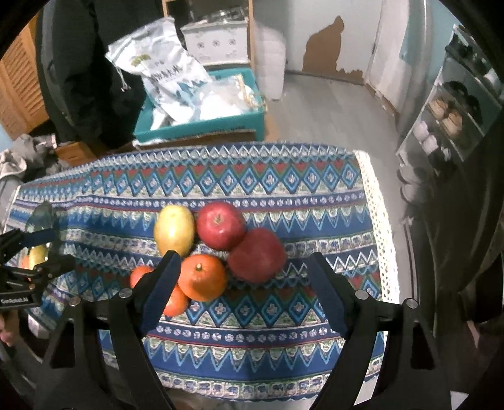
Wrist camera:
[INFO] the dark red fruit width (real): 0.058 metres
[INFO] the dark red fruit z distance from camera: 0.218 metres
